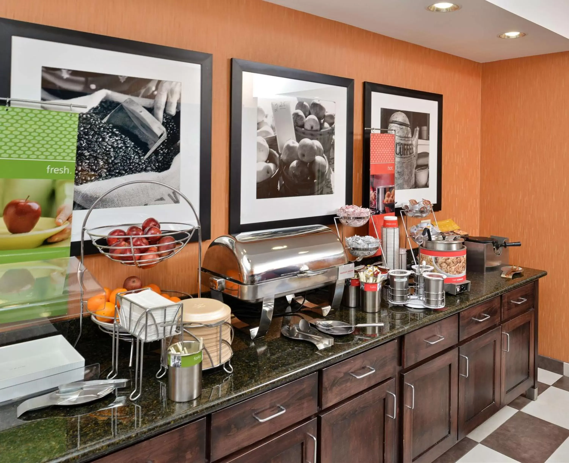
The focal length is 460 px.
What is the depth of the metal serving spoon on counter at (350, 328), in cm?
187.8
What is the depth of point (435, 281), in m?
2.15
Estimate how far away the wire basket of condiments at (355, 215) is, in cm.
249.0
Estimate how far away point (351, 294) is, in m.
2.14
